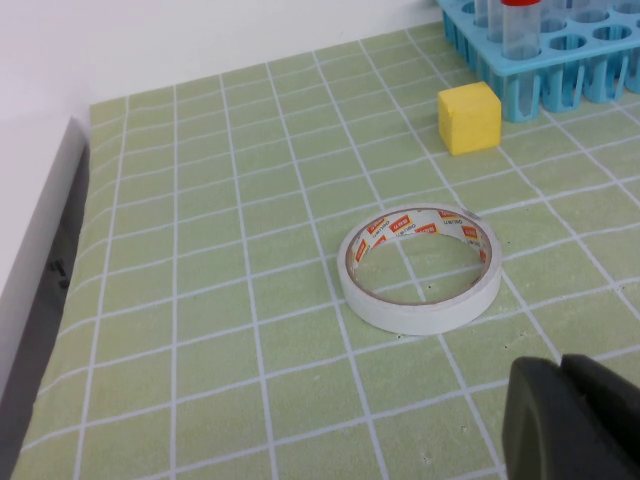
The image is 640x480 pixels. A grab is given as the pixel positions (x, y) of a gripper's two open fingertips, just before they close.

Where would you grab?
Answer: [[460, 266], [521, 260]]

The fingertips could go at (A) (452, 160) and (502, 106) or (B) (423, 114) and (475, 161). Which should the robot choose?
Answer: B

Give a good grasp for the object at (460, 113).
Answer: [[436, 111], [470, 159]]

